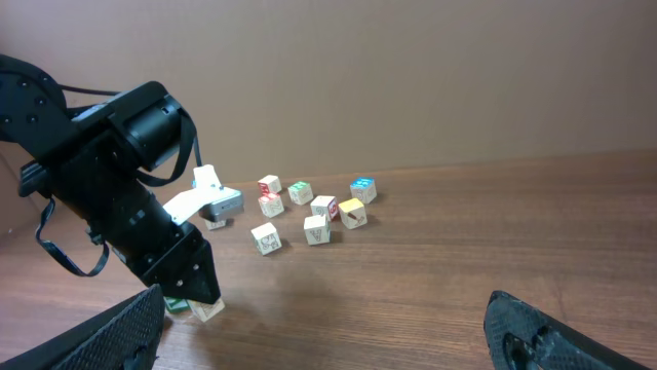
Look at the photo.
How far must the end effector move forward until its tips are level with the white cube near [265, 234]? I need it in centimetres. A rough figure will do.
31cm
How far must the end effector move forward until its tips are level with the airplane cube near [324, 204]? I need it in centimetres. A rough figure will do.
37cm
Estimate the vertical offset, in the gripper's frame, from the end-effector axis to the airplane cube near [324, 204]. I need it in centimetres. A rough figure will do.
16cm down
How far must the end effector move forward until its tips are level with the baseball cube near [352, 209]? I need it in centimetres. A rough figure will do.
34cm
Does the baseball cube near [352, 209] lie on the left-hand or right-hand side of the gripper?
right
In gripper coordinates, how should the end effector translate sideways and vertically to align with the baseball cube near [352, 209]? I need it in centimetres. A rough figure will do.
4cm to the right, 16cm down
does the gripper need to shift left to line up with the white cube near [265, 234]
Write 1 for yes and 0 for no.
1
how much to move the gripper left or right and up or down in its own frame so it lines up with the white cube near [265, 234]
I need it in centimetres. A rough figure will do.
8cm to the left, 18cm down
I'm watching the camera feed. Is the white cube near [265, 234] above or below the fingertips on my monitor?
above
